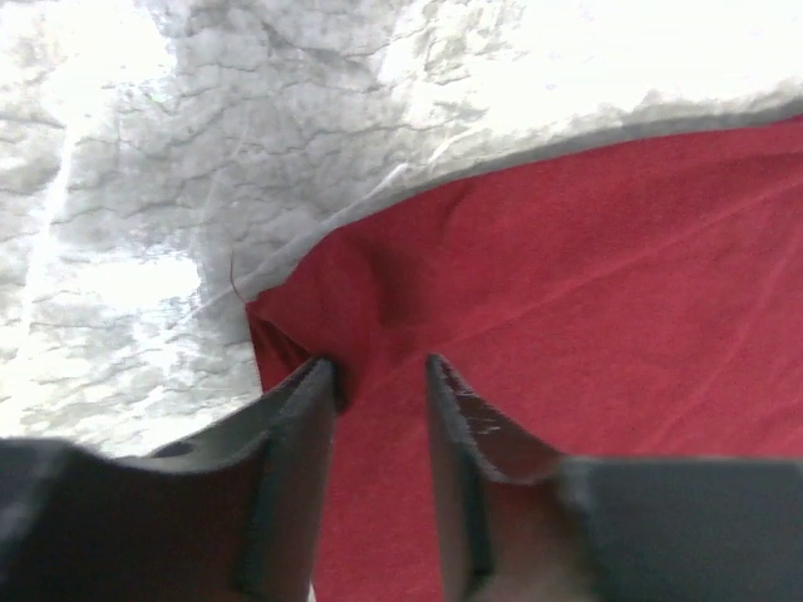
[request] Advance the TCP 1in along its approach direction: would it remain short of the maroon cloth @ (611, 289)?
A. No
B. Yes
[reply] B.
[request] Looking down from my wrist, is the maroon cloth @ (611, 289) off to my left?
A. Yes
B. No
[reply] B.
